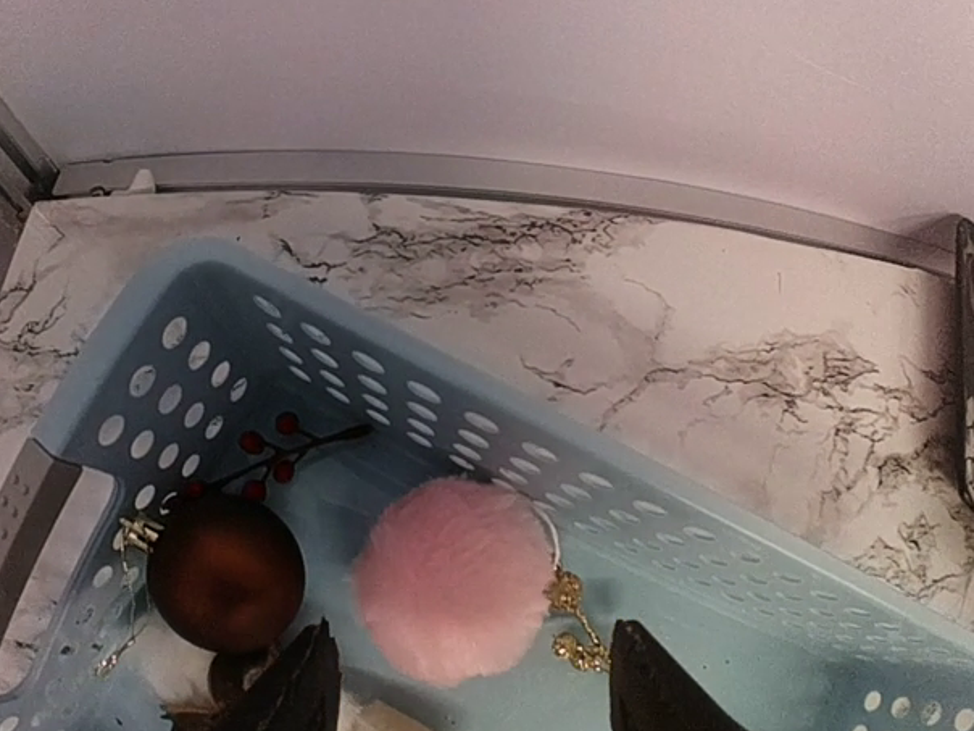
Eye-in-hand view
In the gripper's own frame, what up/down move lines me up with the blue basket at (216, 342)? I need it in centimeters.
Go 3.4 cm up.

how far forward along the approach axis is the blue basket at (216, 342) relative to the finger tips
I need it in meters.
The blue basket at (216, 342) is 0.070 m ahead.

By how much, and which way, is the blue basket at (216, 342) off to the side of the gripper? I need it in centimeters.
My estimate is 7.2 cm to the left.

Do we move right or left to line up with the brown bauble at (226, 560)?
Hmm, left.

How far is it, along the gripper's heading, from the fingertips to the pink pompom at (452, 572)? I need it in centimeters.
3.5 cm.

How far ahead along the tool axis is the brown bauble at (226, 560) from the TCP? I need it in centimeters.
3.6 cm forward.

